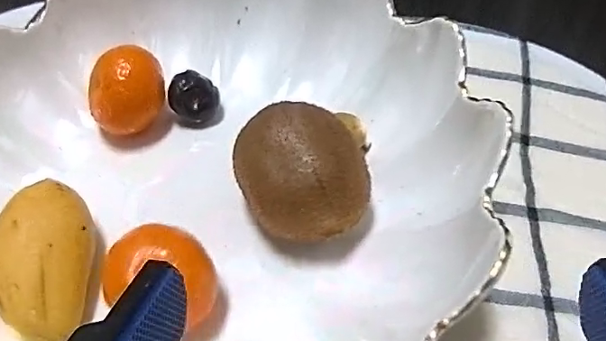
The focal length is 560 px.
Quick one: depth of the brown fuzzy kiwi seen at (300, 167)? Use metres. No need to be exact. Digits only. 0.22
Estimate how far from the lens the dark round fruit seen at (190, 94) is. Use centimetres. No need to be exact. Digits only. 28
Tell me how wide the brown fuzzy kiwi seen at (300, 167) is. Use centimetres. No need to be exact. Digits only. 5
